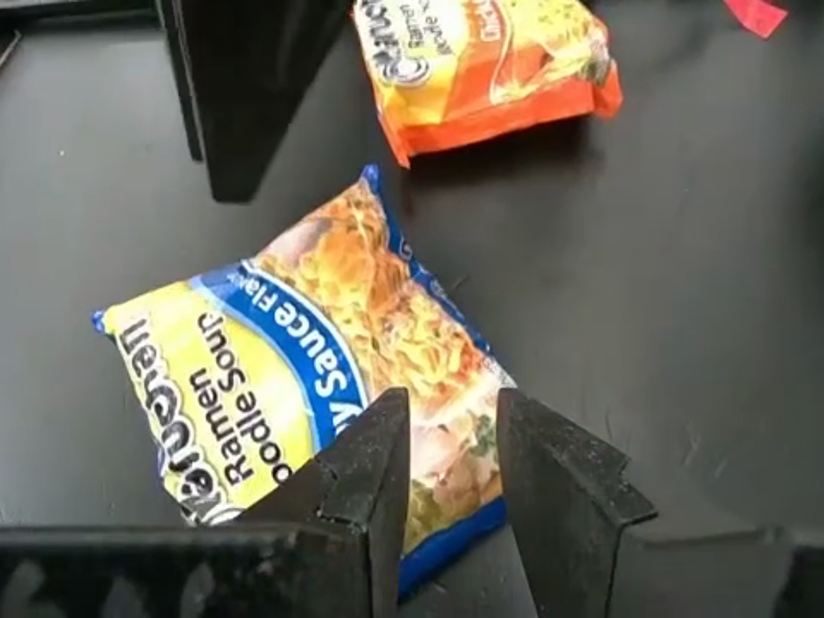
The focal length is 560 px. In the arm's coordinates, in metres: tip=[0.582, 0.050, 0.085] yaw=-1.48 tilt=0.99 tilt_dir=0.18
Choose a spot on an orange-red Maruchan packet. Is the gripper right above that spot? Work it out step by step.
Orange-red Maruchan packet: at (488, 67)
Going straight down, the gripper lands at: (465, 491)
Offset right in the picture: about 0.022 m
Offset up in the picture: about 0.181 m
Picture right, in the arm's axes = (cos(yaw), sin(yaw)) = (cos(-1.48), sin(-1.48)) = (0.091, -0.996)
Picture up, in the arm's axes = (-sin(yaw), cos(yaw)) = (0.996, 0.091)
Move = offset right * picture right + offset up * picture up = 0.022 * (0.091, -0.996) + 0.181 * (0.996, 0.091) = (0.182, -0.005) m
New position = tip + move = (0.582, 0.050) + (0.182, -0.005) = (0.764, 0.045) m
Length of the move = sqrt(0.182^2 + (-0.005)^2) = 0.182 m
Lined up (within 0.02 m)? 0.182 >= 0.02, so no
